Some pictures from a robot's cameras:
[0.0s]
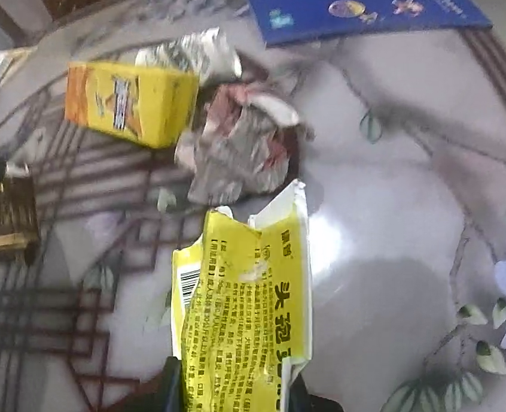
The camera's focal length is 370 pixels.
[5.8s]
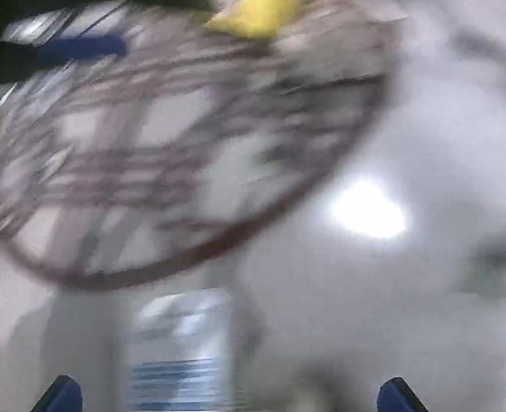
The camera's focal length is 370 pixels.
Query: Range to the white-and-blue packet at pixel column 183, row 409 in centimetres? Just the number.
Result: 13.7
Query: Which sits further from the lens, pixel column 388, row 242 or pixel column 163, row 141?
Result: pixel column 163, row 141
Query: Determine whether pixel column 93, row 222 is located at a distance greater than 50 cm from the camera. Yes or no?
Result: no
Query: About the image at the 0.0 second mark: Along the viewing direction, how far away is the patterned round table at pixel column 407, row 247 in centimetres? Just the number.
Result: 19.9
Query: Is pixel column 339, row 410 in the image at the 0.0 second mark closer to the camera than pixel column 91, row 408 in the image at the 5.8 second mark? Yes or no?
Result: yes
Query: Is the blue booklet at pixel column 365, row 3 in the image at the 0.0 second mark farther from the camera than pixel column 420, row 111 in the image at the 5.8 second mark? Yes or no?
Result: yes
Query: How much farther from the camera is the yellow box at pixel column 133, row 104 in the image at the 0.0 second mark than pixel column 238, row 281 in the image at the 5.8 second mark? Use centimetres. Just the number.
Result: 5.6
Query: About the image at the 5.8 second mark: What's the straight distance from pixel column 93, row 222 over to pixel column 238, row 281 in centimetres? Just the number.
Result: 12.6
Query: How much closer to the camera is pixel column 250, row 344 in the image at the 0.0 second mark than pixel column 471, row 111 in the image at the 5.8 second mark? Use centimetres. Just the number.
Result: 10.6
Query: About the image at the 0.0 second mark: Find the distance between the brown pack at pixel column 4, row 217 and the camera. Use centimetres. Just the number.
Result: 18.0
